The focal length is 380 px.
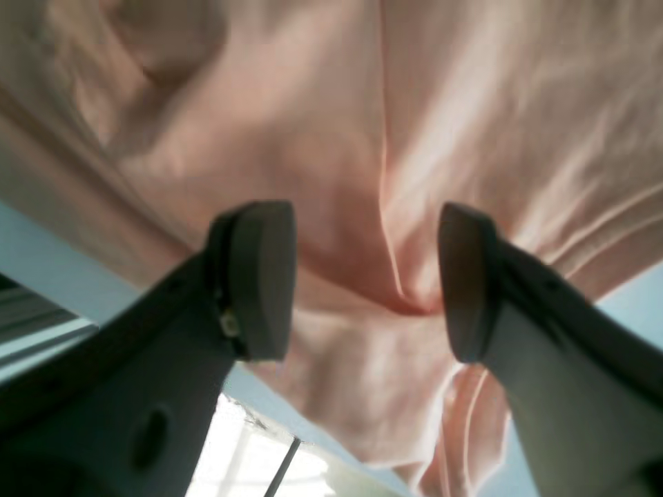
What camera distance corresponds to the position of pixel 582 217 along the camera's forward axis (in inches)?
6.44

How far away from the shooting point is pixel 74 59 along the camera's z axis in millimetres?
202

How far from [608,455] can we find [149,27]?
0.784 ft

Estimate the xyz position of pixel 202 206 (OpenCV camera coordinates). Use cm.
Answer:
(-6.6, -2.1, 20.1)

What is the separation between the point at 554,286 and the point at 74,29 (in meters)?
0.246

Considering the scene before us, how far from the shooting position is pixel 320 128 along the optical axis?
18.5 centimetres

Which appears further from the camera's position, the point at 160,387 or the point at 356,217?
the point at 356,217

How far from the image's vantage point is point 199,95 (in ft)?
0.612

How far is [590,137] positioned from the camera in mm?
158

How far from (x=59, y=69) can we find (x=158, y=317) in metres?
0.197

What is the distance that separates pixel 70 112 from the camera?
0.208 meters

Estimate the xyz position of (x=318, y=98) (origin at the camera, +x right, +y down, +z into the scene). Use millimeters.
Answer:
(-6, -72, 182)

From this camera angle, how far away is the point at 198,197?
0.659 feet

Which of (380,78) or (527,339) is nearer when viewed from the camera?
(527,339)

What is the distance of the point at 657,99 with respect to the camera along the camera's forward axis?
14.9 cm

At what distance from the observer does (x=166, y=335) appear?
0.071 m

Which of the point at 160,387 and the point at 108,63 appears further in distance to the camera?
the point at 108,63

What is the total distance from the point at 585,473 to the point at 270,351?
68 mm

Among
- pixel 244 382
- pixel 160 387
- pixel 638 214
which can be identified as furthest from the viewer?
pixel 244 382

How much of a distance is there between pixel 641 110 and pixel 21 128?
0.311 m

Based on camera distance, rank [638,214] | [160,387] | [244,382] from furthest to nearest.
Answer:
[244,382]
[638,214]
[160,387]

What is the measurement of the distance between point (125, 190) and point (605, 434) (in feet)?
0.741

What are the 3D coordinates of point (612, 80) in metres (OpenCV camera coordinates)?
(0.121, -0.073, 0.153)
